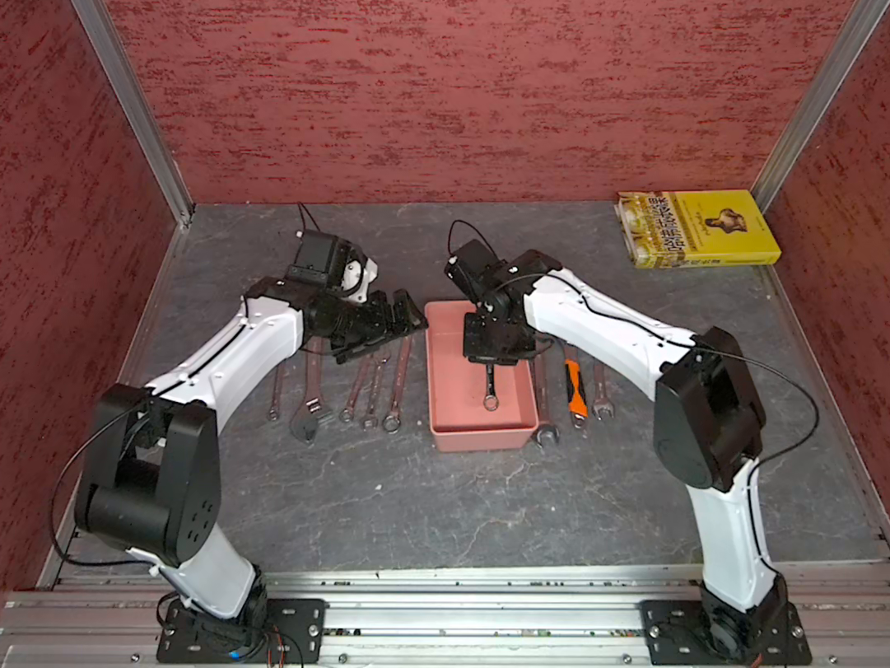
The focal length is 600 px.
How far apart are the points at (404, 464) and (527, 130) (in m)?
0.64
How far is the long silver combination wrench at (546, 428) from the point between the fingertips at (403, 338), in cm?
26.7
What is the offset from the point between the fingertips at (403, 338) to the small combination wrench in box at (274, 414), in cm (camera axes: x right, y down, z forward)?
-20.7, 12.8, 5.2
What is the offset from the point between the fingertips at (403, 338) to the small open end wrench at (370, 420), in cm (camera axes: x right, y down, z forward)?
-5.5, 13.5, 4.3
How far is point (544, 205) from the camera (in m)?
1.25
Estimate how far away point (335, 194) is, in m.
1.25
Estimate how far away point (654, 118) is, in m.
1.10
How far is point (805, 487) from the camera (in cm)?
88.5
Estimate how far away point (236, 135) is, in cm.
113.0
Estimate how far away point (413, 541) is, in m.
0.83
